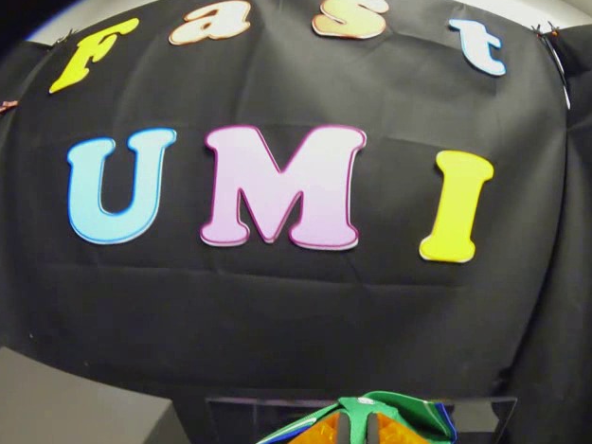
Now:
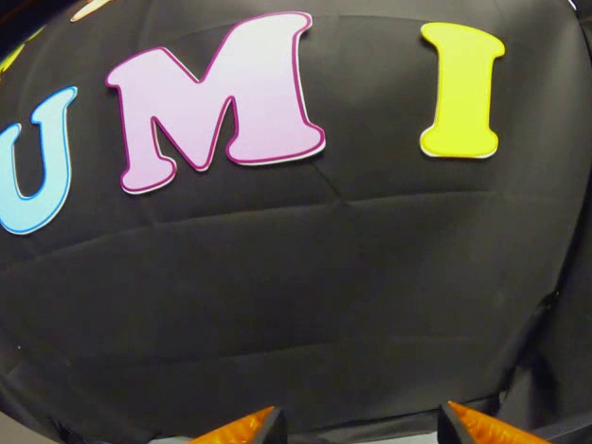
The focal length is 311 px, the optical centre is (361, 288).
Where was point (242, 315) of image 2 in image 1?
[265, 356]
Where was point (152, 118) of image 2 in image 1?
[239, 189]
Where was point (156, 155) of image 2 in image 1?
[236, 220]
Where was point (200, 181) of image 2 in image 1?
[264, 249]
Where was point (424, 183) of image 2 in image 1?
[419, 277]
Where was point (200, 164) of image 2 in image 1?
[268, 237]
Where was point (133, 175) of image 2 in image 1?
[212, 229]
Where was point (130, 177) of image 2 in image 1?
[209, 230]
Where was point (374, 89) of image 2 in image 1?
[397, 205]
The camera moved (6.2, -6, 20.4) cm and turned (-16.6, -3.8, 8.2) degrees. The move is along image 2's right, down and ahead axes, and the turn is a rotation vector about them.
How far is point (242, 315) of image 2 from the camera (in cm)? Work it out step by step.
Same point in image 1: (265, 356)
Lens distortion: too large to triangulate
Estimated depth ≈ 58.7 cm
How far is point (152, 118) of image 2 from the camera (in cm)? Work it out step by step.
Same point in image 1: (239, 189)
Lens distortion: too large to triangulate
Estimated depth ≈ 35.3 cm
